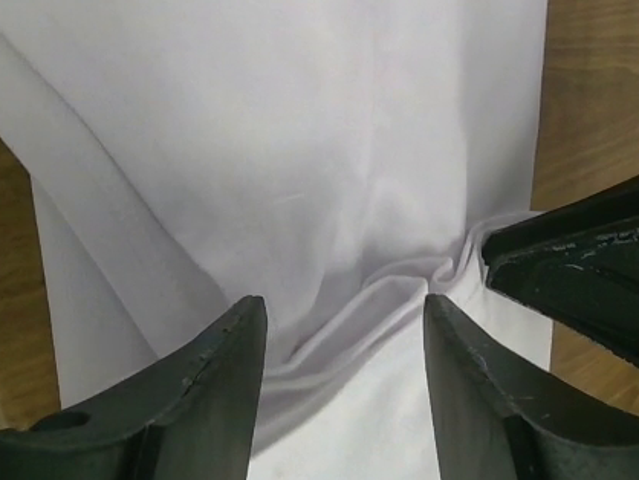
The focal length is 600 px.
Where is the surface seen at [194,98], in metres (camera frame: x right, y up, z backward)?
(-0.031, 0.035, -0.151)

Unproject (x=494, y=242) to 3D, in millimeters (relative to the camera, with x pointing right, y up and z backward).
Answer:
(66, -1, -224)

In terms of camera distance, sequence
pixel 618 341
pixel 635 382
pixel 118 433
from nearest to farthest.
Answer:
pixel 118 433, pixel 618 341, pixel 635 382

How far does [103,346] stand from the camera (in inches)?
5.98

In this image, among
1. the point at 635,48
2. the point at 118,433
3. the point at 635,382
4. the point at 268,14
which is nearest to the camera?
the point at 118,433

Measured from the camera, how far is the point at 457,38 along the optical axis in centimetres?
21.3

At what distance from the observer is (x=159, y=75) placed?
146mm

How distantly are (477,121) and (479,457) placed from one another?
0.162 metres

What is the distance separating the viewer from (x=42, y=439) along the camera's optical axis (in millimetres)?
64

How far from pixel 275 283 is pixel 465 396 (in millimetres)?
83

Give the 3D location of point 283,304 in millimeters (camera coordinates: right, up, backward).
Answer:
(-10, -19, -173)

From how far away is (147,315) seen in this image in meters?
0.151

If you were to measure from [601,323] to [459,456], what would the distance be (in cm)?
12.6

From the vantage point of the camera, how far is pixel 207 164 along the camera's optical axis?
0.510 feet

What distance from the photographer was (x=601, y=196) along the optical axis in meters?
0.222

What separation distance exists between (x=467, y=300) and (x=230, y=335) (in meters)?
0.138

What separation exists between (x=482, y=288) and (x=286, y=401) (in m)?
0.098

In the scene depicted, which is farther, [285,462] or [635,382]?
[635,382]

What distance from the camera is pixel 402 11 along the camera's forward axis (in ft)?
0.629

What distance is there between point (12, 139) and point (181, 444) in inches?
3.41

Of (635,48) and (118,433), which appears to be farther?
(635,48)

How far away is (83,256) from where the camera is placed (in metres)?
0.145

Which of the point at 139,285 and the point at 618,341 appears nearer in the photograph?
the point at 139,285
